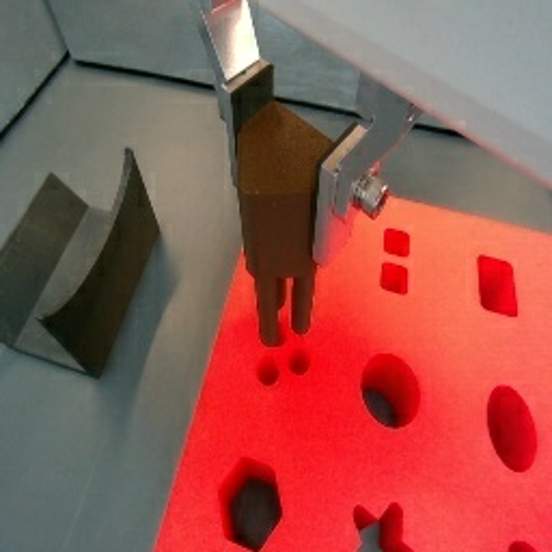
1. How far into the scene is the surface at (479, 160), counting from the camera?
35.1 centimeters.
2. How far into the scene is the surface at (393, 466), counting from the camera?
18.4 centimeters.
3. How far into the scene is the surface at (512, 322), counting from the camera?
21.9 centimeters.
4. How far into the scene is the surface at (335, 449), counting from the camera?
18.9 centimeters.
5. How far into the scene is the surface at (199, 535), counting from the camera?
17.3 centimeters.
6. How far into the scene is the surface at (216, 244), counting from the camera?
31.5 centimeters.
